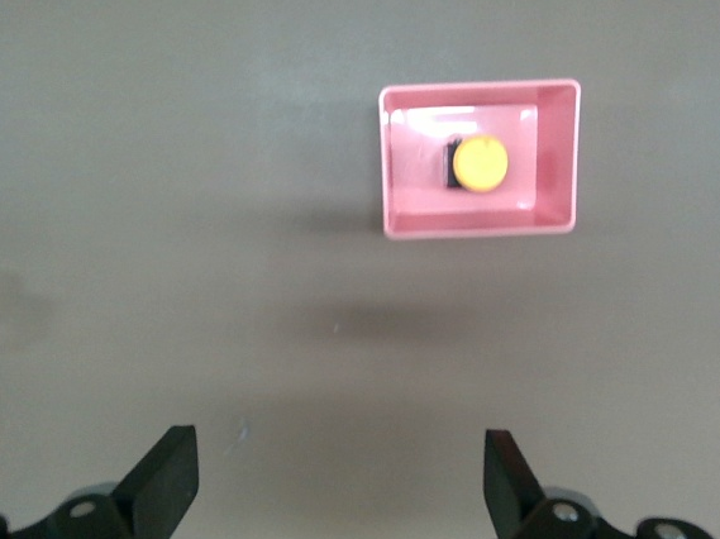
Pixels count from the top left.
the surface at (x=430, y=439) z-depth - 48.6 centimetres
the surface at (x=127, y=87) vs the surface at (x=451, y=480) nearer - the surface at (x=127, y=87)
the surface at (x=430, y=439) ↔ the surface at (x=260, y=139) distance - 32.8 centimetres
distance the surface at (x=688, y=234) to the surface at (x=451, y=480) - 32.8 centimetres
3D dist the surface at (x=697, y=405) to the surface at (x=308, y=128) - 45.9 centimetres
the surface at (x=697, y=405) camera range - 46.9 centimetres
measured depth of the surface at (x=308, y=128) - 42.3 centimetres
